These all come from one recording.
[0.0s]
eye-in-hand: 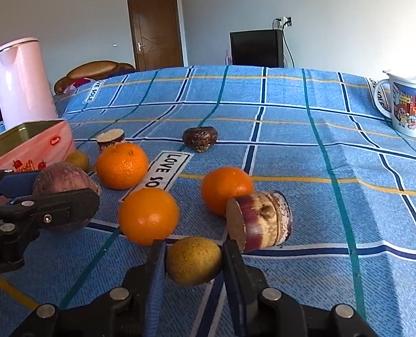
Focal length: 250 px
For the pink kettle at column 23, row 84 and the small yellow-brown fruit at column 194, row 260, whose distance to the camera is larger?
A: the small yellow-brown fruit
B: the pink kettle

B

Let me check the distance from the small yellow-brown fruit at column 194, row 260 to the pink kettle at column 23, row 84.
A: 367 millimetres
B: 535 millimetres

B

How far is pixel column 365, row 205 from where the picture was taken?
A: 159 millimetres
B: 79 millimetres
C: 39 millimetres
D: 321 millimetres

A

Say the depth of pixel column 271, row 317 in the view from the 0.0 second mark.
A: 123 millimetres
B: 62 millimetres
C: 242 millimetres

B

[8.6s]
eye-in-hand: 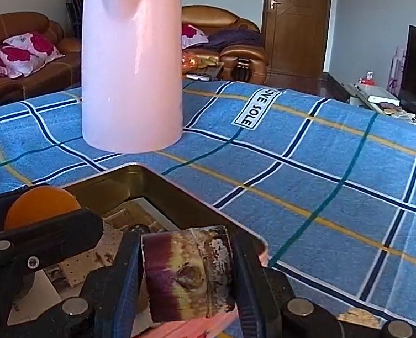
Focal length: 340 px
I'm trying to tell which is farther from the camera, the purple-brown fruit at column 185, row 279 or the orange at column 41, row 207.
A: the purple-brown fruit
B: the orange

B

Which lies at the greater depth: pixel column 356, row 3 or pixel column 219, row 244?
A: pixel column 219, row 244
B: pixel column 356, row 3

B

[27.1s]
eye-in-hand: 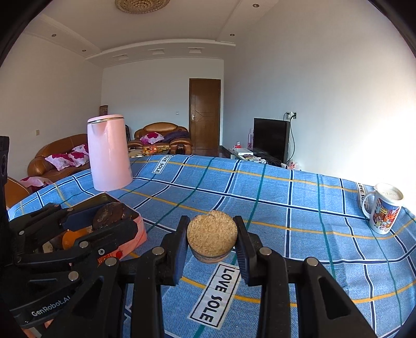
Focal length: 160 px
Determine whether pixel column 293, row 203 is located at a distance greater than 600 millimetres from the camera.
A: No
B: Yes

A

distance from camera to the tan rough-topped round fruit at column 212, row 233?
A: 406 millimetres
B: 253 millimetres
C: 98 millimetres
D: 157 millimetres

C

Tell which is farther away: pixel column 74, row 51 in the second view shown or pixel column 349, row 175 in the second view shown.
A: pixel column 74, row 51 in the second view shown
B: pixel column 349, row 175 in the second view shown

A

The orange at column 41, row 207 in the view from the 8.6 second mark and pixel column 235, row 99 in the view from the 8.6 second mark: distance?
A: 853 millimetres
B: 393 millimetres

B

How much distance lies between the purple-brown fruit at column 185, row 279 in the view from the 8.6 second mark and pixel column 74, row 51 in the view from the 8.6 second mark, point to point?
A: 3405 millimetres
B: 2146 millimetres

A

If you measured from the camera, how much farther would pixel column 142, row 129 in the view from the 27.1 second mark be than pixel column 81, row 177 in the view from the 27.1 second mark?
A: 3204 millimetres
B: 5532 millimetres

A

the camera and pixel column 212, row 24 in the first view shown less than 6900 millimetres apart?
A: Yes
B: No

A

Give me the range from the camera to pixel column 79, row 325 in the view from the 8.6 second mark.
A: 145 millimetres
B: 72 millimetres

B

